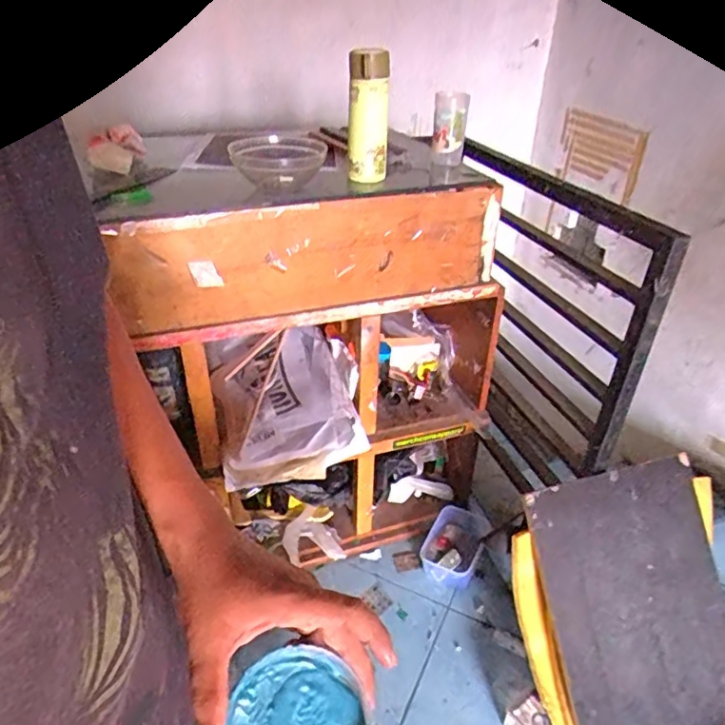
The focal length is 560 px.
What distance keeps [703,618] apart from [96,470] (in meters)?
1.270

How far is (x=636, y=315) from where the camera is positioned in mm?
1053

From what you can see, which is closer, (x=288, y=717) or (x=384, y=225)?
(x=288, y=717)

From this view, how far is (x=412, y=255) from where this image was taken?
3.512ft

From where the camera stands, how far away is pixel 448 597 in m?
1.390

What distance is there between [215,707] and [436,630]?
1163 millimetres

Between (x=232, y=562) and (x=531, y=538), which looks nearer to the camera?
(x=232, y=562)

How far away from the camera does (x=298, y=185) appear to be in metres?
0.982

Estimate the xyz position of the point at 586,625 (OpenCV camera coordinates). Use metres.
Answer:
(0.434, 0.509, 1.083)

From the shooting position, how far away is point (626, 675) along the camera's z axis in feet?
3.594

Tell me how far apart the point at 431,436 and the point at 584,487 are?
352 mm

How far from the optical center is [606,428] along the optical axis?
1145 millimetres

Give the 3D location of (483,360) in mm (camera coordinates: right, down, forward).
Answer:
(296, -6, 1365)

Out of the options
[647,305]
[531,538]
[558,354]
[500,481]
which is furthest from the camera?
[500,481]

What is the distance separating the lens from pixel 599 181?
241.7 cm

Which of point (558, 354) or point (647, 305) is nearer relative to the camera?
point (647, 305)

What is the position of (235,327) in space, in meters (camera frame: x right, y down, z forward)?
(-0.228, -0.062, 1.004)

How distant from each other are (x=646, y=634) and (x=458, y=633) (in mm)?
417

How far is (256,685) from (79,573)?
0.477ft

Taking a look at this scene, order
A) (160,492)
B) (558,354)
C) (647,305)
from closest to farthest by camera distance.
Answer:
(160,492) < (647,305) < (558,354)

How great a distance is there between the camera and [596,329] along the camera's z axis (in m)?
1.094

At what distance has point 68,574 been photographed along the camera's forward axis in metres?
0.254

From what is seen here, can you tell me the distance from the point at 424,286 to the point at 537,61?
185.2 centimetres
